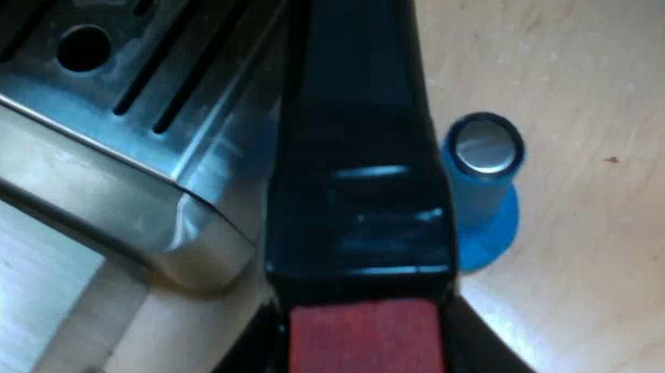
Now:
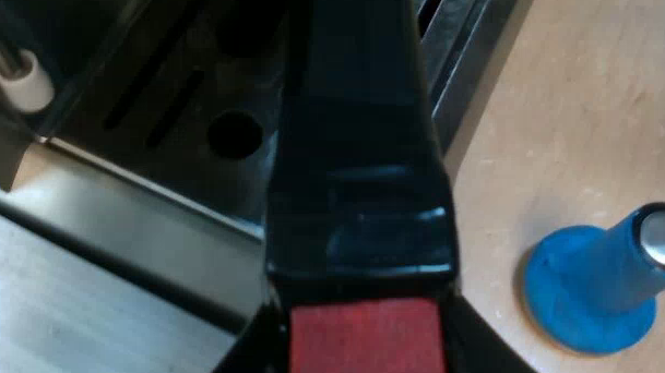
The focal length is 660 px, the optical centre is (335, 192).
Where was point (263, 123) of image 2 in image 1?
[113, 38]
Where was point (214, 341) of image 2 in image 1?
[45, 242]
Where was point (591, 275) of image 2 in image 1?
hidden
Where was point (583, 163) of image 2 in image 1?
[468, 89]
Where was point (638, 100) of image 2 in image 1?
[532, 27]
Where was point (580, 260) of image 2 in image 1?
hidden
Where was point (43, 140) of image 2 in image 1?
out of view
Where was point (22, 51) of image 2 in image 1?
out of view
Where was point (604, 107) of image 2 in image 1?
[496, 34]
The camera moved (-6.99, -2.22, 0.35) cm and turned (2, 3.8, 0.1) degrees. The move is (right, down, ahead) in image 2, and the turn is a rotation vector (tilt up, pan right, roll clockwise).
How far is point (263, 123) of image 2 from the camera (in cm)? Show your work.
In image 1: (113, 38)
Lens distortion: small
With the camera's turn undone = (113, 38) rotated by (-2, -3.8, -0.1) degrees = (65, 59)
Parallax in x = 65 − 263 = -198 px
Pixels from centre = 65 − 335 = -270 px
Depth = (focal length × move right − pixels from centre × move ahead) / parallax = (660 × (-6.99) − (-270) × 0.35) / (-198) = (-4613.4 − (-94.5)) / (-198) = -4518.9 / (-198) = 22.8 cm
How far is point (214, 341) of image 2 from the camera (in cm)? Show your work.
In image 1: (45, 242)
Lens distortion: small
With the camera's turn undone = (45, 242) rotated by (-2, -3.8, -0.1) degrees = (-10, 268)
Parallax in x = -10 − 214 = -224 px
Pixels from centre = -10 − 335 = -345 px
Depth = (focal length × move right − pixels from centre × move ahead) / parallax = (660 × (-6.99) − (-345) × 0.35) / (-224) = (-4613.4 − (-120.75)) / (-224) = -4492.65 / (-224) = 20.1 cm
